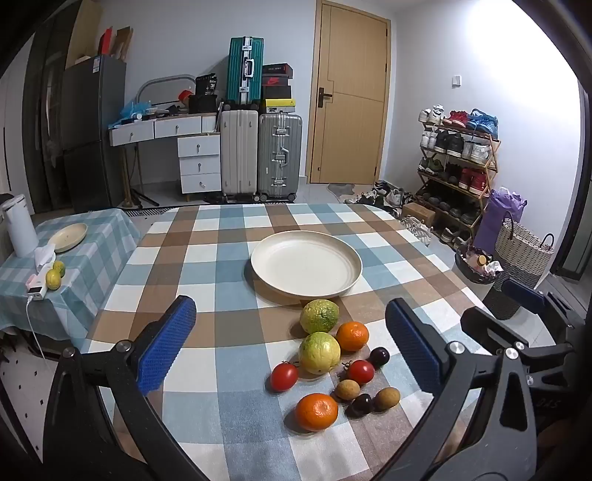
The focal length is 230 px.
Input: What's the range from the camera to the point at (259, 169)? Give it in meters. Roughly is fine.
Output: 2.08 meters
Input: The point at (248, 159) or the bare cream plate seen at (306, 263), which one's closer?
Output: the bare cream plate seen at (306, 263)
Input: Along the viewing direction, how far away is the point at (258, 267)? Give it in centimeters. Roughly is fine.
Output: 44 centimeters
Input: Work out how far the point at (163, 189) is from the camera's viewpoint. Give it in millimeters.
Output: 2303 millimeters
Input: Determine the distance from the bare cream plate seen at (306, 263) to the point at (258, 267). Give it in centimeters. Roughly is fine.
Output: 10 centimeters
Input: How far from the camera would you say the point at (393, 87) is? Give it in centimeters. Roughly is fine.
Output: 261 centimeters
